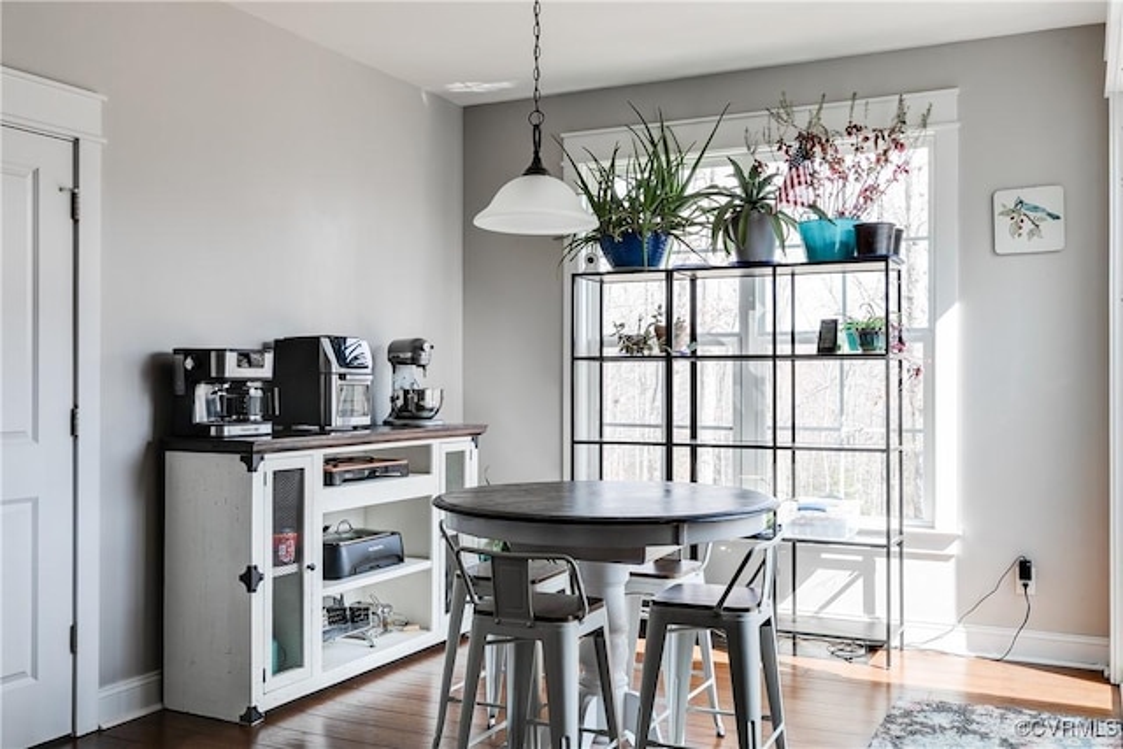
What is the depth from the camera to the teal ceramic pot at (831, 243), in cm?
438.3
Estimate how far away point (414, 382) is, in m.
4.668
